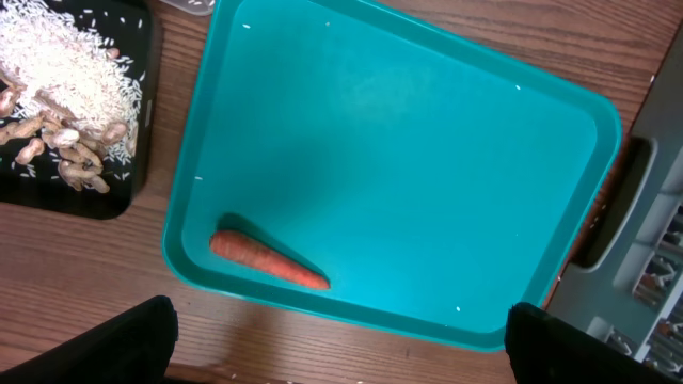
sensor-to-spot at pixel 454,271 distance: 38.7 centimetres
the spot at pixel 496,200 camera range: 37.0 centimetres
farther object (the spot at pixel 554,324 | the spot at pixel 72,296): the spot at pixel 72,296
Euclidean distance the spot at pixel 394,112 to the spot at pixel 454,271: 18.9 centimetres
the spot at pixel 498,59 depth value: 31.7 centimetres
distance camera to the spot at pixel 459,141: 34.7 centimetres
